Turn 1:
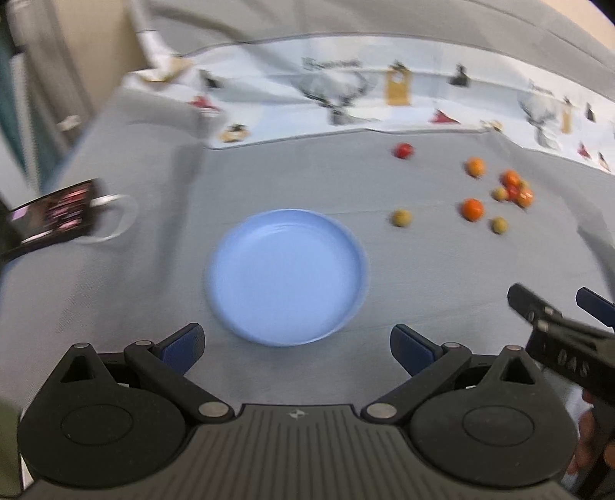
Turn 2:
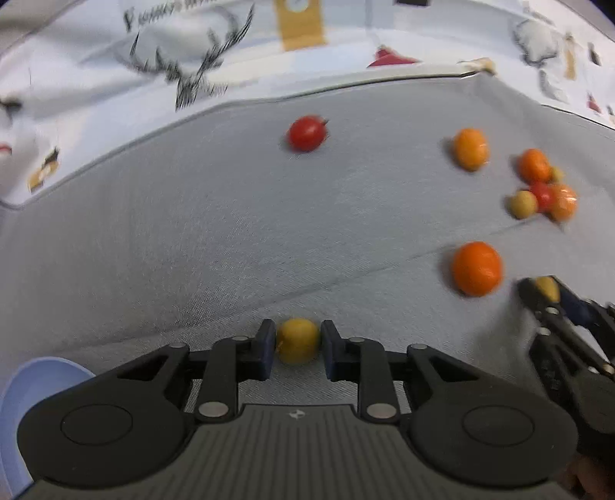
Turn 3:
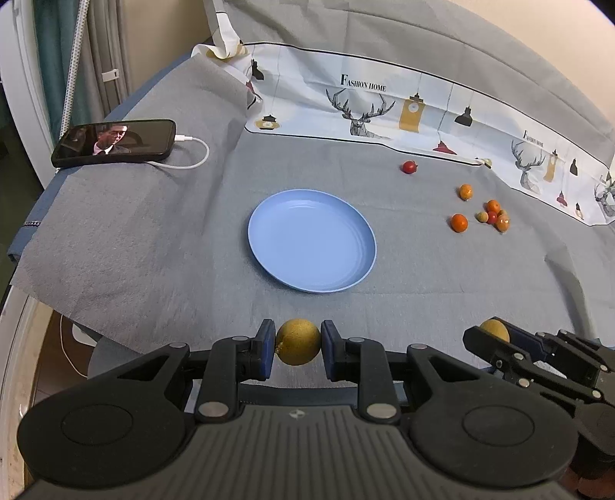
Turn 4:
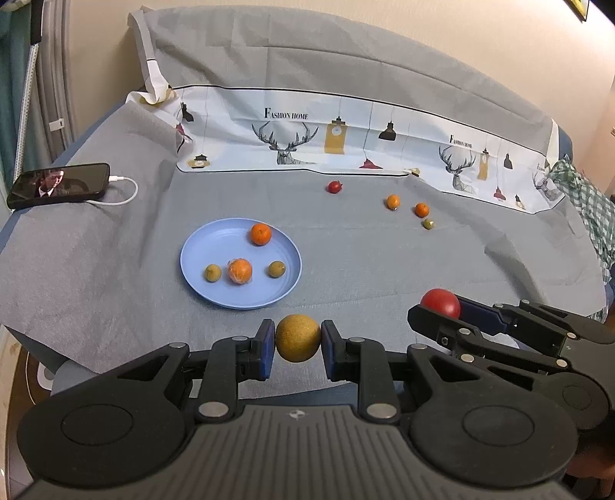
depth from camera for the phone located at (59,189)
Approximately 10.6 inches.

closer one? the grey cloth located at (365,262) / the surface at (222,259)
The surface at (222,259), it seems.

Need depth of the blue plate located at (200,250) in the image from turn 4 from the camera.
Depth: 18.1 inches.

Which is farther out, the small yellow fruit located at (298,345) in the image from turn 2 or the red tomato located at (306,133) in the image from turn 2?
Farther: the red tomato

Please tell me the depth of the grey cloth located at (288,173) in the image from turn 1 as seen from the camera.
19.2 inches, roughly.

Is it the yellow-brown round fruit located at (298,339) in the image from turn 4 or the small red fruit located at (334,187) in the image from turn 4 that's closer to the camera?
The yellow-brown round fruit sits closer.

